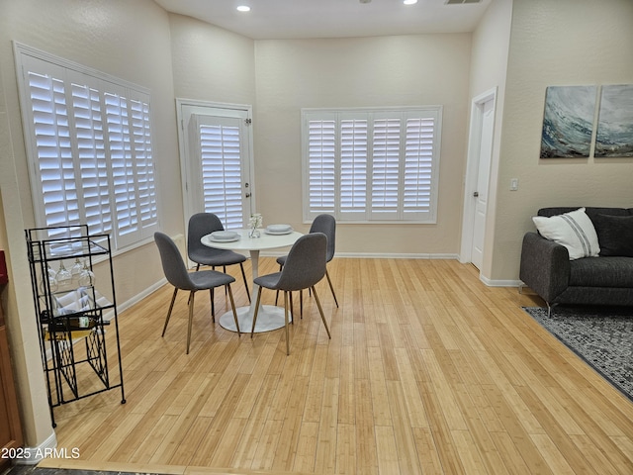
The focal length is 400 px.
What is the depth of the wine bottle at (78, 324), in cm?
218.4
